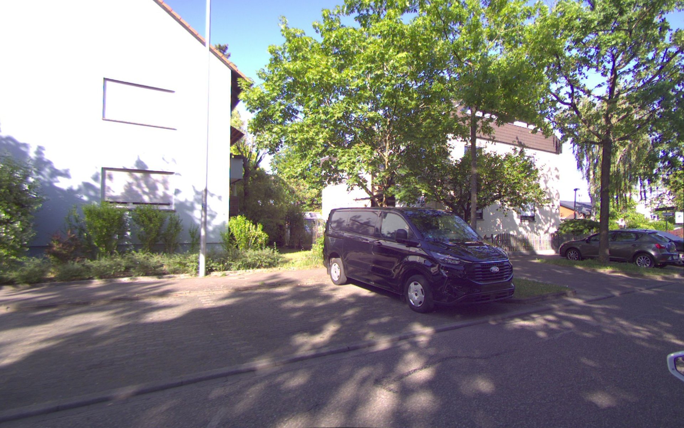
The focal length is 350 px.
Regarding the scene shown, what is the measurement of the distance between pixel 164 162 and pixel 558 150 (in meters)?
24.8

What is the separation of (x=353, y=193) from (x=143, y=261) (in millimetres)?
18043

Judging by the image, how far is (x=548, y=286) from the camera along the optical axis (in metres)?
8.40

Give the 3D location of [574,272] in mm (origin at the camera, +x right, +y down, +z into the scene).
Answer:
(7302, 1709, 11118)

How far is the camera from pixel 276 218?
63.6ft

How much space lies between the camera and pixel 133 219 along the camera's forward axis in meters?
11.0

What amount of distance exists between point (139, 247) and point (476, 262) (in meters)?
10.6

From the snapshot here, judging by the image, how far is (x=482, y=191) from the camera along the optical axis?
679 inches

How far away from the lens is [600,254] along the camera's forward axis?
42.7ft

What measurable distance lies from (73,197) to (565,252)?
18.9 meters

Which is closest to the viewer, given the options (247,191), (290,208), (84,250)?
(84,250)

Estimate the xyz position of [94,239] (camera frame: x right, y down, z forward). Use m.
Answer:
(-7.15, 0.63, 10.03)

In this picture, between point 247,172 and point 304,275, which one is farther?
point 247,172

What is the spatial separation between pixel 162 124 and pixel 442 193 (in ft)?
40.4

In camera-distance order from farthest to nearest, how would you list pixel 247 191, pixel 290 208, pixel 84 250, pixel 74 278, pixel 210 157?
pixel 290 208 → pixel 247 191 → pixel 210 157 → pixel 84 250 → pixel 74 278

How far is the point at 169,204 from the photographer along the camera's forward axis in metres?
12.2

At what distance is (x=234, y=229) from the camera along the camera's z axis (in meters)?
12.7

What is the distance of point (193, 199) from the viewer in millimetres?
12481

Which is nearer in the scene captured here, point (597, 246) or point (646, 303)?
point (646, 303)

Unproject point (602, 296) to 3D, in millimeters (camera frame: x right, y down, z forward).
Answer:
(5843, 1747, 7951)

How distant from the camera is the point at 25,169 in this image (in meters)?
10.0

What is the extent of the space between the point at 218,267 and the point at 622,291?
10.6m

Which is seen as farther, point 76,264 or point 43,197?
point 43,197
